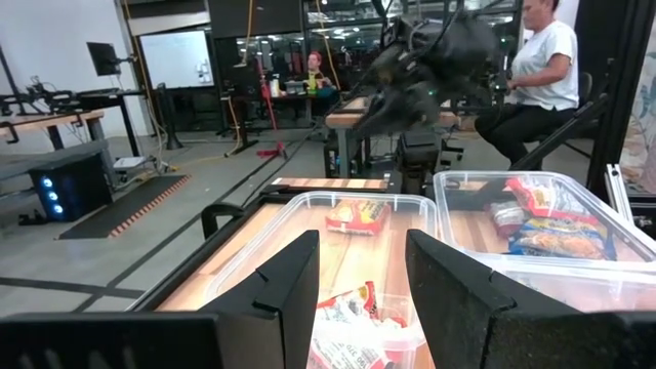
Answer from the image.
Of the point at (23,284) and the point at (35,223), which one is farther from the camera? The point at (35,223) is further away.
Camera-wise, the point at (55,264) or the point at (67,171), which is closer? It looks like the point at (55,264) is nearer.
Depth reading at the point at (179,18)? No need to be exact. Around 4.5 metres.
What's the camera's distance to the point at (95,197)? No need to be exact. 3.0 metres or so.
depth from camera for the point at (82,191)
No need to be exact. 2.9 metres or so.
